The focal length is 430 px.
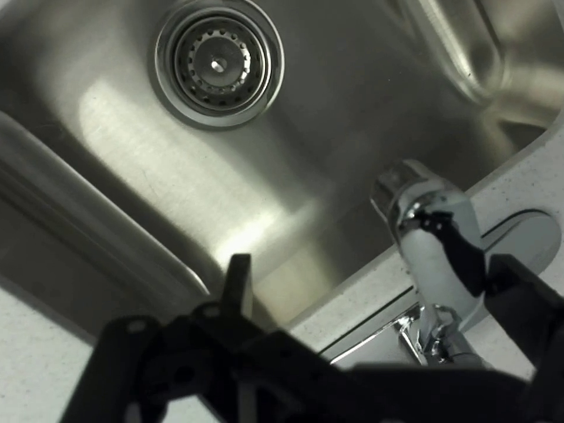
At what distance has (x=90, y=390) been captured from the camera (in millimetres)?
87

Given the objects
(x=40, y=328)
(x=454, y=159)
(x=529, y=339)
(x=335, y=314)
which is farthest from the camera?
(x=454, y=159)

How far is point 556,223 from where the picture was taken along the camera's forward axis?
32.0cm

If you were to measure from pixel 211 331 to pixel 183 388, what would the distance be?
21 mm

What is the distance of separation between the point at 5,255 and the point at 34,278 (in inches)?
0.96

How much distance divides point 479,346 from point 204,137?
1.025ft

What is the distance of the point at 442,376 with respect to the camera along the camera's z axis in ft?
0.307

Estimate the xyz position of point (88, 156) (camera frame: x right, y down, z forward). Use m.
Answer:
(-0.176, -0.050, 0.392)

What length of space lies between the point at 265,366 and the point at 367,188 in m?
0.362

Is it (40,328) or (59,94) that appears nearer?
(40,328)

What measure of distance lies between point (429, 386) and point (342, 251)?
31.0cm

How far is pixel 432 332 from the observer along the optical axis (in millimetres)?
307

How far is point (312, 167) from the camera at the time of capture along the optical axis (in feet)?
1.428

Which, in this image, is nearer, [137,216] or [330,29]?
[330,29]

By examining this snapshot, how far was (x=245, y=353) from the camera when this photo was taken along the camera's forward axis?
9.2 cm

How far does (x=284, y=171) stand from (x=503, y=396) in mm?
360

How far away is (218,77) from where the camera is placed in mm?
394

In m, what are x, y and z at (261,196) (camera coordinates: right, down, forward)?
(-0.021, -0.015, 0.441)

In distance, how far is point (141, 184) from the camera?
413mm

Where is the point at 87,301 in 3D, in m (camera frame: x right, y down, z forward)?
(-0.152, 0.070, 0.336)

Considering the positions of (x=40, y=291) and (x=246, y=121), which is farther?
(x=246, y=121)

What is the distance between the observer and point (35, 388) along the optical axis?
310 millimetres

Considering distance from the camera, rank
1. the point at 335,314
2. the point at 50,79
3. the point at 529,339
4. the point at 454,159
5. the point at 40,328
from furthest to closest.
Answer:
the point at 454,159 > the point at 50,79 > the point at 335,314 > the point at 40,328 > the point at 529,339
